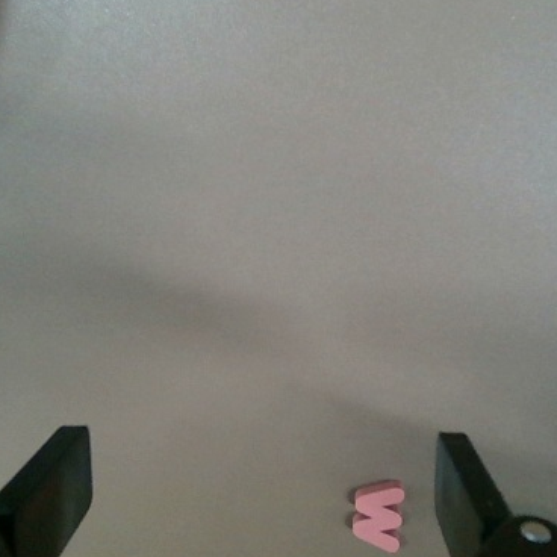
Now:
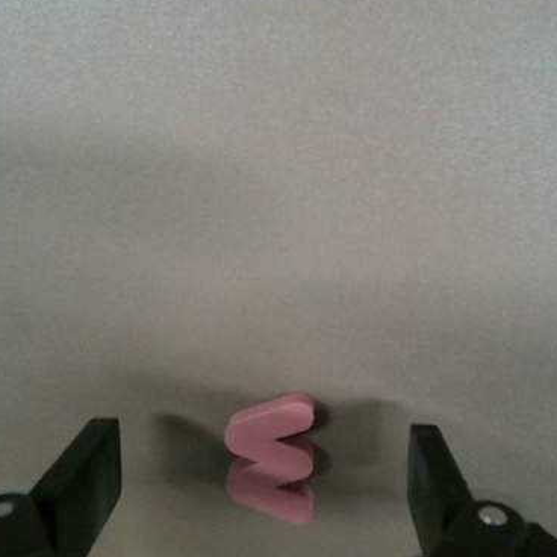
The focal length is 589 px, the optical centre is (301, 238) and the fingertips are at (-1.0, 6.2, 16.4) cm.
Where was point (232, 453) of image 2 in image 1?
[354, 510]
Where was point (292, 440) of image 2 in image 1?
[392, 507]
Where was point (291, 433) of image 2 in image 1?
[391, 503]
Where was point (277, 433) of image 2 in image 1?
[383, 503]
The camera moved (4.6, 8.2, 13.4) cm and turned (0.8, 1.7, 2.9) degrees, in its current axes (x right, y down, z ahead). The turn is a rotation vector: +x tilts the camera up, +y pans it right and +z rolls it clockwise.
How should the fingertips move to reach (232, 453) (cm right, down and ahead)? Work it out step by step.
In image 1: (354, 510)
Lens distortion: small
Corrected for the turn = (354, 510) rotated by (-0.8, -1.7, -2.9) degrees = (351, 517)
Parallax in x = 351 - 232 = 119 px
Pixels from centre = 351 - 301 = 50 px
Depth = (focal length * move right - pixels from centre * move ahead) / parallax = (589 * 4.6 - 50 * 13.4) / 119 = (2709.4 - 670) / 119 = 2039.4 / 119 = 17.1 cm
Right of the camera = (x - centre x) * depth / focal length = (232 - 301) * 17.1 / 589 = -2.0 cm
Down from the camera = (y - centre y) * depth / focal length = (453 - 238) * 17.1 / 589 = 6.2 cm
Offset = (right, down, depth) - fingertips = (-2.0, 6.2, 17.1) - (-1.0, 6.2, 16.4) = (-1.0, 0.0, 0.7) cm
If I closed now, would that point be between the fingertips? maybe
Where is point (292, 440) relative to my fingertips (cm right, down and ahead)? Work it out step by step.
In image 1: (392, 507)
Lens distortion: small
Corrected for the turn = (392, 507) rotated by (-0.8, -1.7, -2.9) degrees = (388, 511)
Parallax in x = 388 - 292 = 96 px
Pixels from centre = 388 - 301 = 87 px
Depth = (focal length * move right - pixels from centre * move ahead) / parallax = (589 * 4.6 - 87 * 13.4) / 96 = (2709.4 - 1165.8) / 96 = 1543.6 / 96 = 16.1 cm
Right of the camera = (x - centre x) * depth / focal length = (292 - 301) * 16.1 / 589 = -0.2 cm
Down from the camera = (y - centre y) * depth / focal length = (440 - 238) * 16.1 / 589 = 5.5 cm
Offset = (right, down, depth) - fingertips = (-0.2, 5.5, 16.1) - (-1.0, 6.2, 16.4) = (0.8, -0.7, -0.3) cm
If I closed now, would that point be between the fingertips? yes
